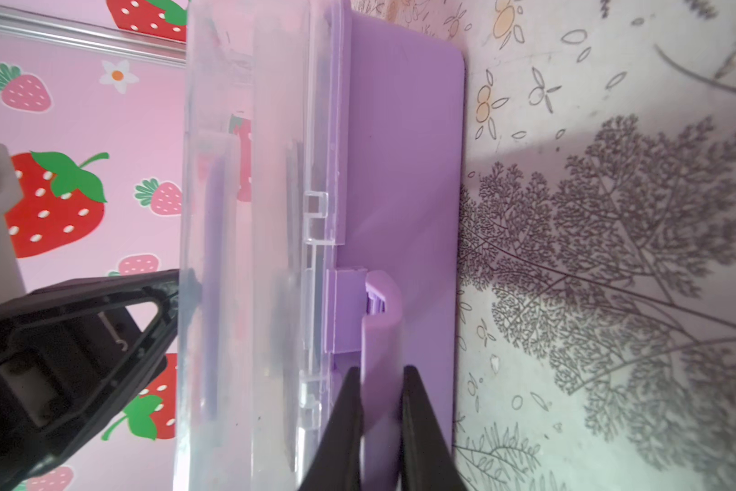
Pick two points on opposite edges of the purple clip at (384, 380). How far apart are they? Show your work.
Real size: about 1.0 cm
Edge pixels: (361, 380), (402, 381)
Apparent size = sqrt((402 - 361)^2 + (381 - 380)^2) = 41 px
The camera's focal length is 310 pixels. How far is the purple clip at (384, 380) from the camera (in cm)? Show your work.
Depth = focal length * real size / apparent size = 310 * 1.0 / 41 = 7.6 cm
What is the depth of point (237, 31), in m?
0.127
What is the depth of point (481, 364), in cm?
14.6
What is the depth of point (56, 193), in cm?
56.8
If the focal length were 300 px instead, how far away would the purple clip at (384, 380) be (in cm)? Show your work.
Depth = focal length * real size / apparent size = 300 * 1.0 / 41 = 7.3 cm
